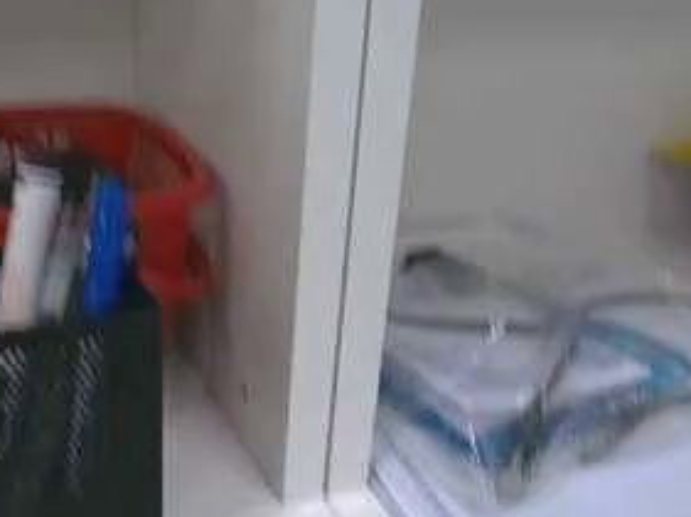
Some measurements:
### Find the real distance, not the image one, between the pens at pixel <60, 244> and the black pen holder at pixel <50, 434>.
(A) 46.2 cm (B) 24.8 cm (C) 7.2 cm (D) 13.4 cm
C

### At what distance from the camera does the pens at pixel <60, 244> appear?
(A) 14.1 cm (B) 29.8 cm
B

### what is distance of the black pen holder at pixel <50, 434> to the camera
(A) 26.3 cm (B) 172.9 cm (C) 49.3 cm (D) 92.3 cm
A

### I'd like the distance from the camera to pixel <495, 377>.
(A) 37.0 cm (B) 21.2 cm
A

